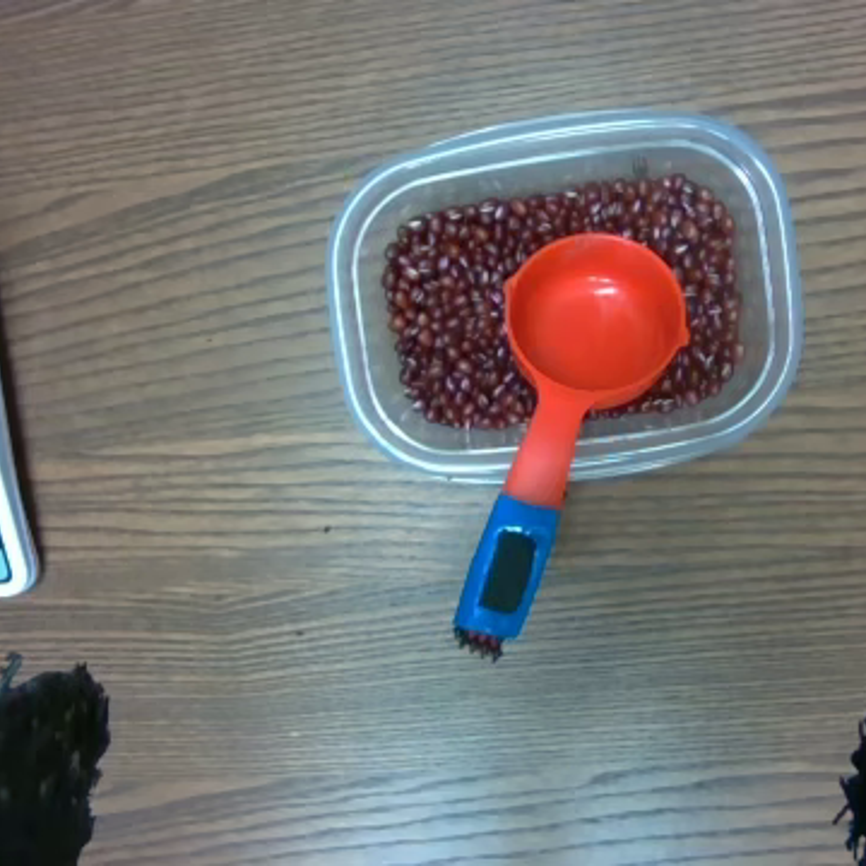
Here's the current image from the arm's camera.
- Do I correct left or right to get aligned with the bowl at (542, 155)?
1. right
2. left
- 1.
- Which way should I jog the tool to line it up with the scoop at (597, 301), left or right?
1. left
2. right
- 2.
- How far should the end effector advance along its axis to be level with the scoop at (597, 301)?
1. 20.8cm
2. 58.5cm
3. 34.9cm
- 1.
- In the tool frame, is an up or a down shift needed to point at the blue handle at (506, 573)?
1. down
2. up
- 1.
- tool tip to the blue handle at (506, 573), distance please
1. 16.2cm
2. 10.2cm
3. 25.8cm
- 1.
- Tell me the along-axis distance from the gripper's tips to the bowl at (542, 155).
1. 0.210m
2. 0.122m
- 1.
